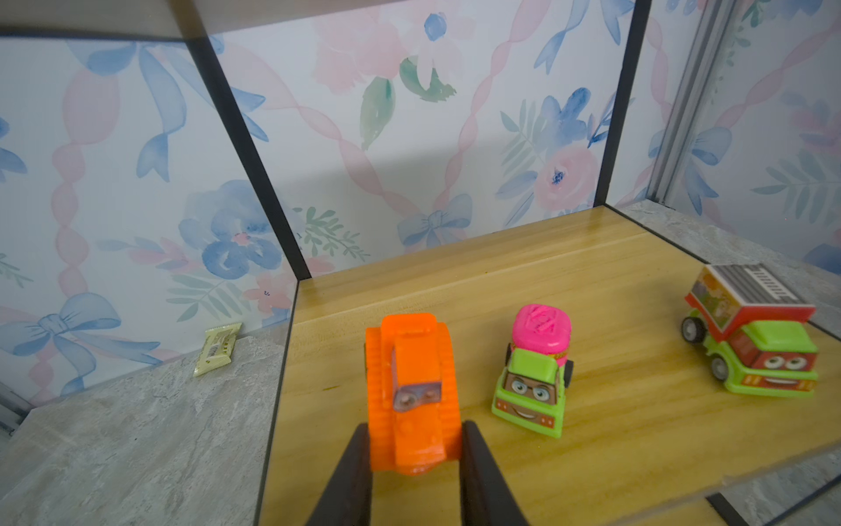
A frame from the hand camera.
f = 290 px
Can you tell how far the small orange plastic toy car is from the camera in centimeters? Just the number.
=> 8.1
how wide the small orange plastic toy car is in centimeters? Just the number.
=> 2.7
